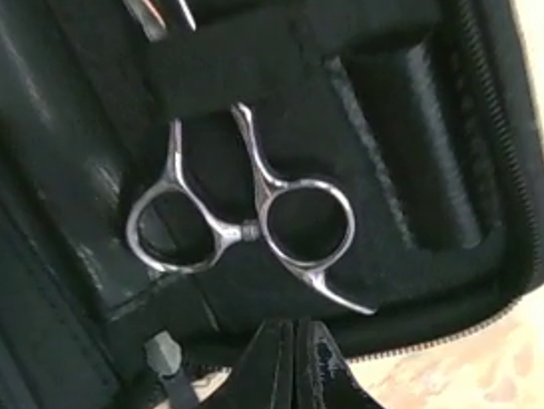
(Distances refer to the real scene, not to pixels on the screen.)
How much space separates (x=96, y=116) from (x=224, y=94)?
30 mm

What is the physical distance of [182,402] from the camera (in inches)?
8.42

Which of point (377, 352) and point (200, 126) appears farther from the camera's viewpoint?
point (377, 352)

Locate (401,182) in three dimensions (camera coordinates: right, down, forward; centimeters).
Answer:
(3.4, -0.6, 20.3)

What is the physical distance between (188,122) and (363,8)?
0.160 ft

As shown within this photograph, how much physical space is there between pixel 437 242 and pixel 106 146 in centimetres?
9.0

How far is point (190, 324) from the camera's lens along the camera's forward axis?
209 millimetres

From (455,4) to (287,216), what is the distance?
68mm

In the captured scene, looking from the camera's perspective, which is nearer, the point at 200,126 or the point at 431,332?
the point at 200,126

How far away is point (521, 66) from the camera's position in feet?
0.62

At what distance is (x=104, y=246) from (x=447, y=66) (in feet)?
0.31

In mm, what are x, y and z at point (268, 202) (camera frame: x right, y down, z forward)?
(-1, 0, 201)

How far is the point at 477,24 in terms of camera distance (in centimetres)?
18.1

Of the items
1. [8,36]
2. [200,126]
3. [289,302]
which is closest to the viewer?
[8,36]

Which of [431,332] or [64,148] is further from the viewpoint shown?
[431,332]

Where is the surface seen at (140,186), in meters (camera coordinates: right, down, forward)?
(-0.032, -0.004, 0.192)

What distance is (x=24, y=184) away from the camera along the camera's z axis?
18.1 centimetres

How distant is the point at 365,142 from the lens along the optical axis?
19.9cm

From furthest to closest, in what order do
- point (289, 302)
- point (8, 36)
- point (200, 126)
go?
point (289, 302) > point (200, 126) > point (8, 36)

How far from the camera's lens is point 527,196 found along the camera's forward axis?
0.20 m

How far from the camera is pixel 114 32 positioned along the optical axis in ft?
0.58

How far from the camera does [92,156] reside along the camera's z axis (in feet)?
0.61

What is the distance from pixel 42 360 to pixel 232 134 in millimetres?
73
